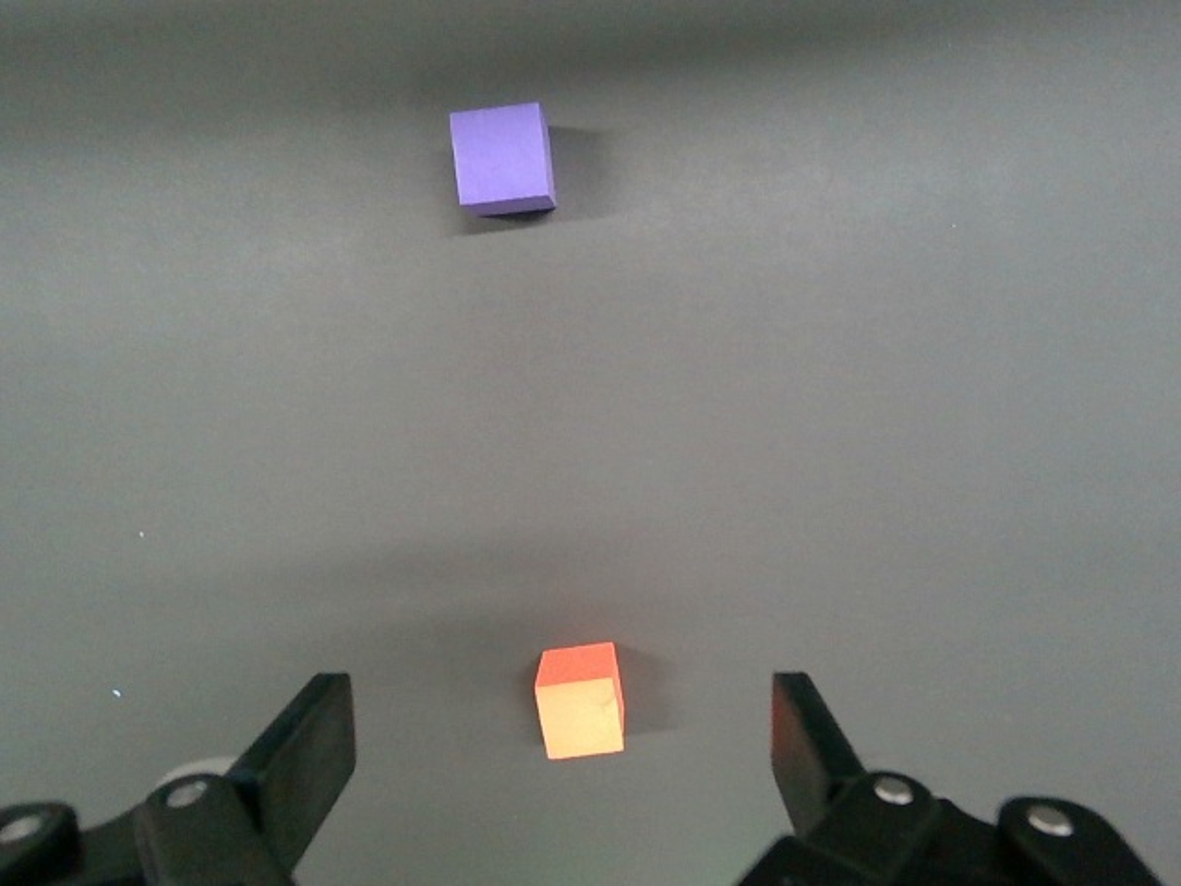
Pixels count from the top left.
(1) Does the orange block located at x=582, y=702 exceed the width that fits between gripper fingers opened to 20 cm?
A: No
B: Yes
Solution: A
(2) Judging by the image, which way, down or up, should the purple block located at x=501, y=155 go to reach the orange block located at x=582, y=702?
A: down
B: up
Solution: A
(3) Does the purple block located at x=501, y=155 exceed the width that fits between gripper fingers opened to 10 cm?
A: No
B: Yes
Solution: A
